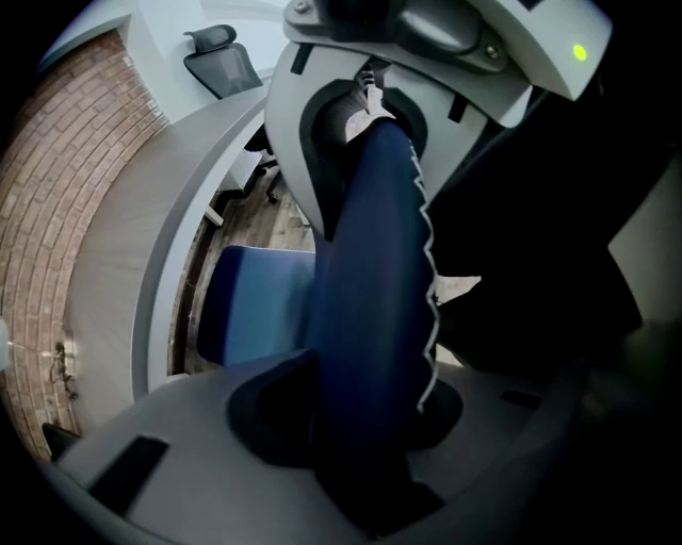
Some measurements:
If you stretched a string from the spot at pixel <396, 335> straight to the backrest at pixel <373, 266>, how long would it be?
3.2 cm
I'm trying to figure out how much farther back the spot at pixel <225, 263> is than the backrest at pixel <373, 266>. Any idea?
38.5 cm
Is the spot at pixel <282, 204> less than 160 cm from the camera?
yes
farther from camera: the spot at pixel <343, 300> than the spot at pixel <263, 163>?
no
